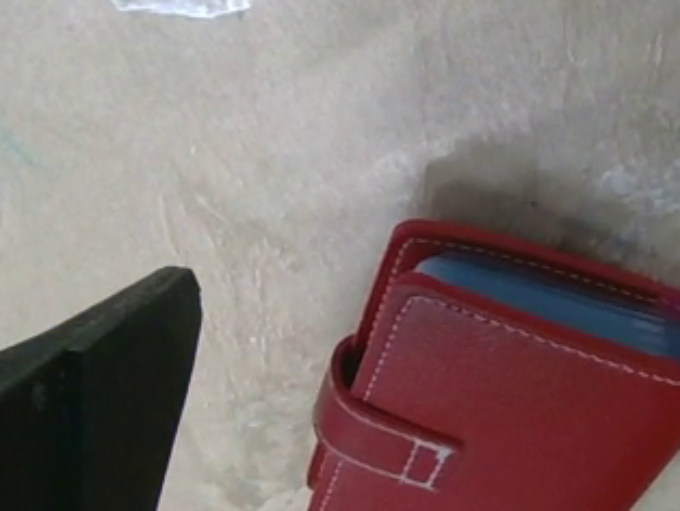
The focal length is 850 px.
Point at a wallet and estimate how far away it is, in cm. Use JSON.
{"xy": [518, 386], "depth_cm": 17.2}
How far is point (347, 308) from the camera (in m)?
0.21
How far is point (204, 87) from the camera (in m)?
0.18
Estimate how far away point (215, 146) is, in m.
0.19
